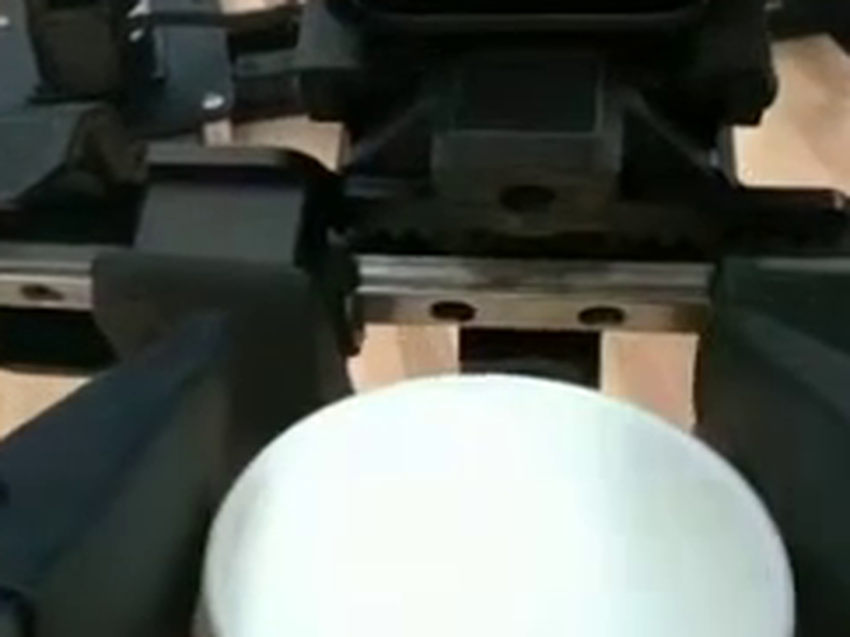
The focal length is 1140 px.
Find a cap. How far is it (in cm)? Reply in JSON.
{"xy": [494, 575], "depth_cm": 8.3}
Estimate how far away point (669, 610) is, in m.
0.08
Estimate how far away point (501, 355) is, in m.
0.17
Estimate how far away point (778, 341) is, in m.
0.10
